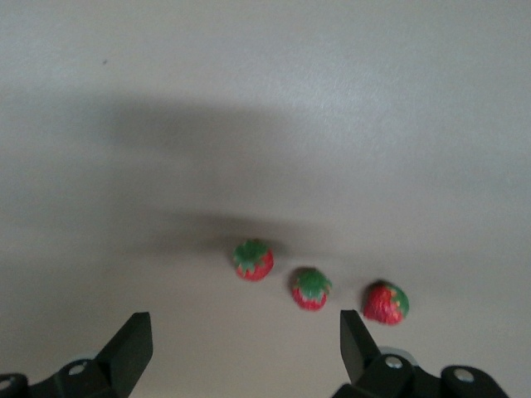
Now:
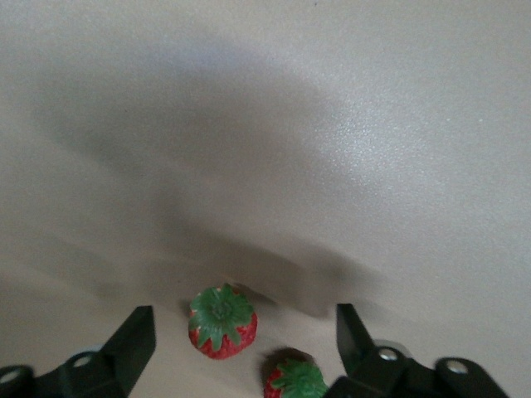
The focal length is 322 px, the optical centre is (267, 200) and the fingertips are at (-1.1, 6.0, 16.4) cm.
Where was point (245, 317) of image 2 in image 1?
[263, 251]
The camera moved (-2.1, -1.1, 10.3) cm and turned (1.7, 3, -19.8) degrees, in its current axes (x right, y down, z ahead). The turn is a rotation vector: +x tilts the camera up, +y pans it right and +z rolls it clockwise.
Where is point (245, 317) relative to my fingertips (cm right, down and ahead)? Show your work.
Same point in image 1: (263, 251)
Lens distortion: small
Corrected for the turn = (263, 251) rotated by (-1.7, -3, 19.8) degrees = (228, 254)
Shift in y = 254 - 317 = -63 px
Pixels from centre = 254 - 200 = 54 px
Depth = (focal length * move down - pixels from centre * move ahead) / shift = (322 * (-1.1) - 54 * 10.3) / (-63) = (-354.2 - 556.2) / (-63) = -910.4 / (-63) = 14.5 cm
Right of the camera = (x - centre x) * depth / focal length = (245 - 267) * 14.5 / 322 = -1.0 cm
Down from the camera = (y - centre y) * depth / focal length = (317 - 200) * 14.5 / 322 = 5.3 cm
From the fingertips = (right, down, depth) - fingertips = (-1.0, 5.3, 14.5) - (-1.1, 6.0, 16.4) = (0.1, -0.7, -1.9) cm
Between the fingers? yes
